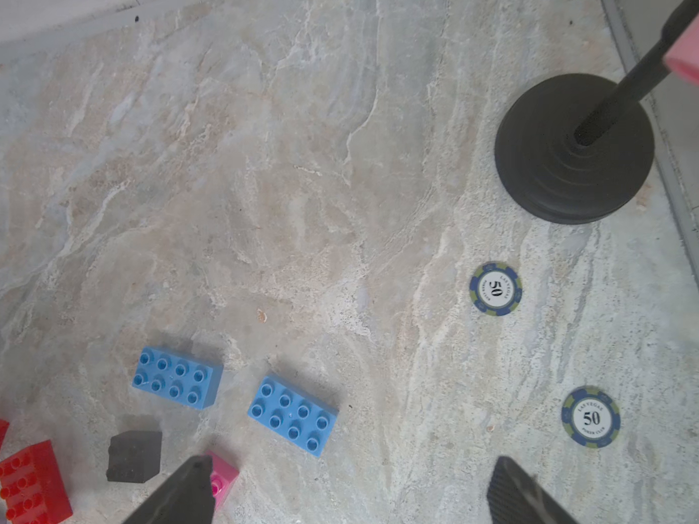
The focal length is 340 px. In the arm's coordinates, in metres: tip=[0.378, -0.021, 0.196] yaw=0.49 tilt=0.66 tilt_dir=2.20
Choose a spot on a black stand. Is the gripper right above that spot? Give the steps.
Black stand: at (573, 146)
Where the gripper would land: (374, 391)
Gap right in the picture ≈ 0.156 m
Gap up in the picture ≈ 0.175 m
Picture right, in the arm's axes = (cos(yaw), sin(yaw)) = (cos(0.49), sin(0.49)) = (0.882, 0.471)
Picture up, in the arm's axes = (-sin(yaw), cos(yaw)) = (-0.471, 0.882)
Move = gap right · picture right + gap up · picture up = 0.156 · (0.882, 0.471) + 0.175 · (-0.471, 0.882) = (0.055, 0.228) m
New position = tip + move = (0.378, -0.021) + (0.055, 0.228) = (0.433, 0.207) m
Length of the move = √(0.055² + 0.228²) = 0.235 m
Lined up (within 0.02 m)? 0.235 ≥ 0.02, so no
